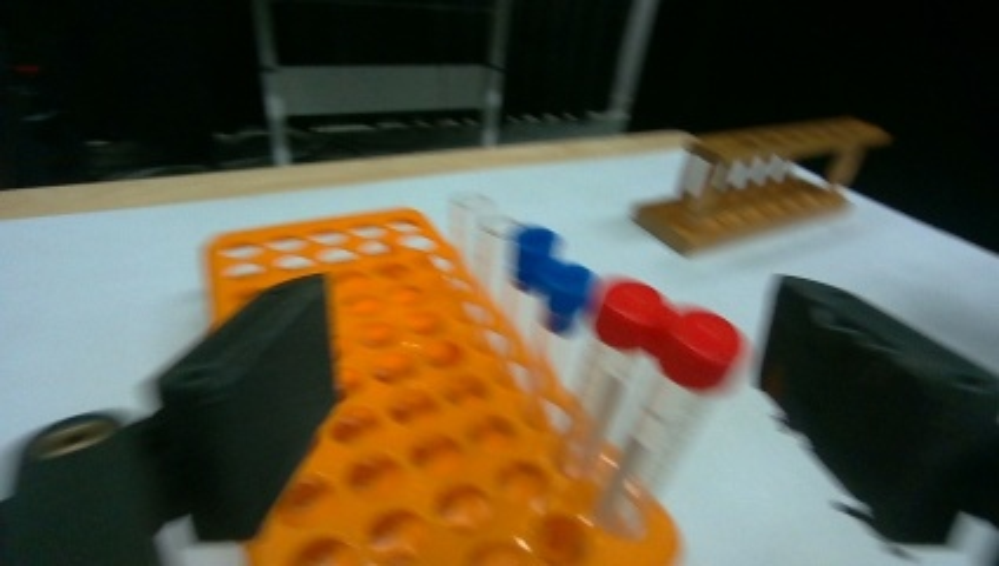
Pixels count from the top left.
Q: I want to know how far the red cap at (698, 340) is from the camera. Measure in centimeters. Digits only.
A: 12.1
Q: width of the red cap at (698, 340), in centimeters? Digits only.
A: 2.0
